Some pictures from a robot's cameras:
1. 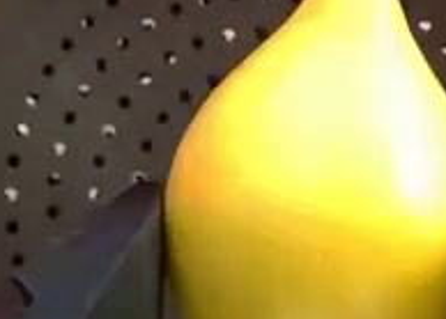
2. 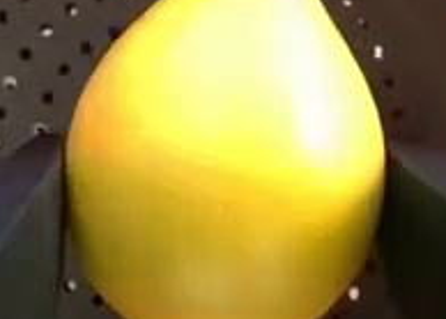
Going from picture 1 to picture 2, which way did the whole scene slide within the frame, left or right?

left

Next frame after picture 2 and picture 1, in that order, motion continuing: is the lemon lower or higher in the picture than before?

lower

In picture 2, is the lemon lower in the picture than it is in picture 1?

no

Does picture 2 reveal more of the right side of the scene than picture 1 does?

yes

